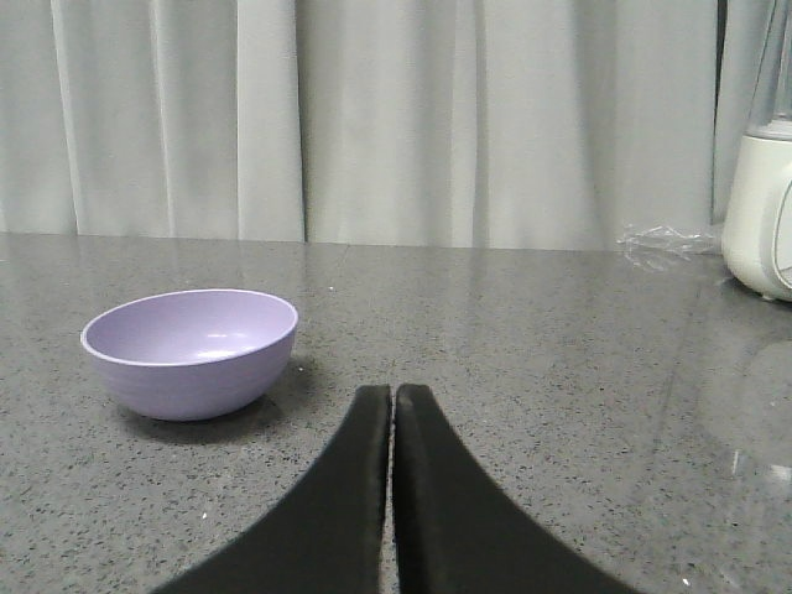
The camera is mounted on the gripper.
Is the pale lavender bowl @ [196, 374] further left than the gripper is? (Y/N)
Y.
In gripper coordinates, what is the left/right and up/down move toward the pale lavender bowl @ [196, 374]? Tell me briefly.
You'd move 110 millimetres to the left and 104 millimetres down.
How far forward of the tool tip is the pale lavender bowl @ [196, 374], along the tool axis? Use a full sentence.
The approach-axis offset between the TCP and the pale lavender bowl @ [196, 374] is 205 millimetres.
